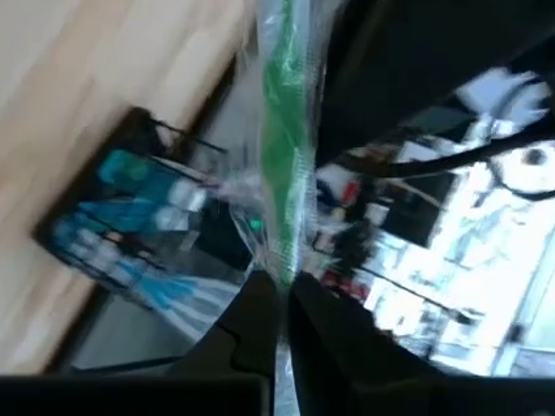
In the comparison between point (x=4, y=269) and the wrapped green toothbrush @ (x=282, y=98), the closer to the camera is the wrapped green toothbrush @ (x=282, y=98).
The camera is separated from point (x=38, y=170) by 315 mm.
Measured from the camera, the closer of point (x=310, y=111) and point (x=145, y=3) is point (x=310, y=111).
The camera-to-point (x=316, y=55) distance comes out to 107 mm.
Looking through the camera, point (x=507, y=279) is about 3538 mm away.
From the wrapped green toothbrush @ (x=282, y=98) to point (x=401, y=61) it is 31 mm.
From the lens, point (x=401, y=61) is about 83 mm away.
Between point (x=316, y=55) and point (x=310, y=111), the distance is 14 mm.
